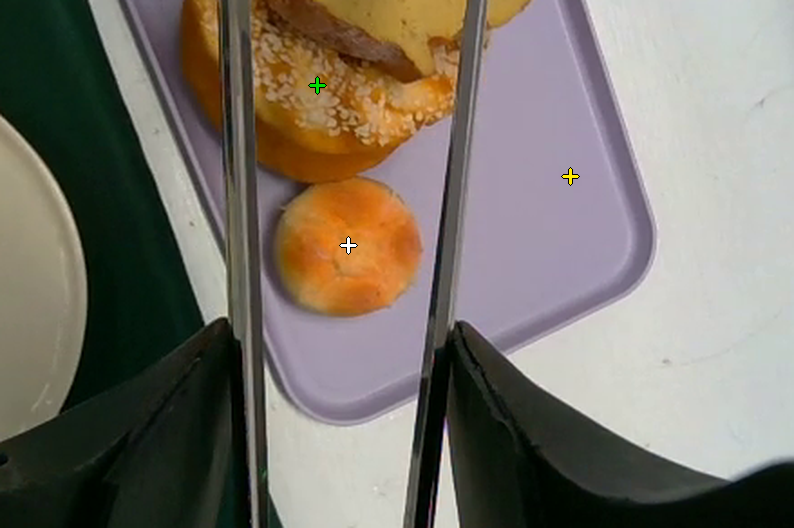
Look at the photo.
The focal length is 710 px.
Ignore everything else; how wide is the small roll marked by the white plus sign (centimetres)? 6.8 centimeters
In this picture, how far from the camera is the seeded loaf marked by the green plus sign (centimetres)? 24.7 centimeters
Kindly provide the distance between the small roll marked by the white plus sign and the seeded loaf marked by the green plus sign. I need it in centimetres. 8.8 centimeters
